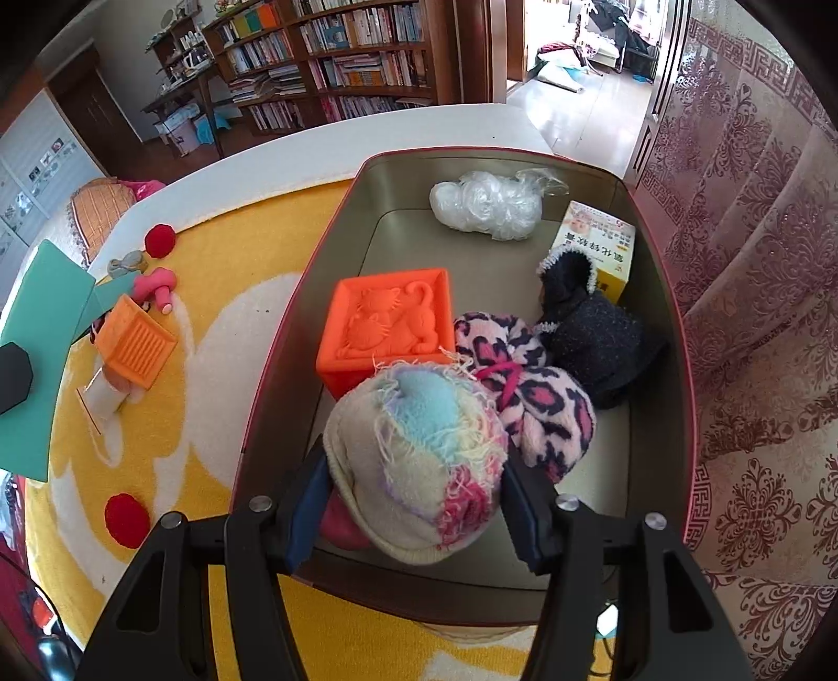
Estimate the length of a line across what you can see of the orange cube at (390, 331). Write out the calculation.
Real size ≈ 5.3 cm
Endpoints: (321, 341), (452, 324)
Apparent size = √((452 − 321)² + (341 − 324)²) = 132 px
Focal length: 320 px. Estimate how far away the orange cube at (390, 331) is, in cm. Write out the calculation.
Distance from the camera = focal length × real size ÷ apparent size = 320 × 5.3 ÷ 132 = 12.8 cm
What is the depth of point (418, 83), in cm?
109.2
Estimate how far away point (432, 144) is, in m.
0.294
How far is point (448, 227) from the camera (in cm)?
22.2
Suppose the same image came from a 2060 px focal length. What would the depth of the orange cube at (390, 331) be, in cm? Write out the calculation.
Distance from the camera = focal length × real size ÷ apparent size = 2060 × 5.3 ÷ 132 = 82.7 cm
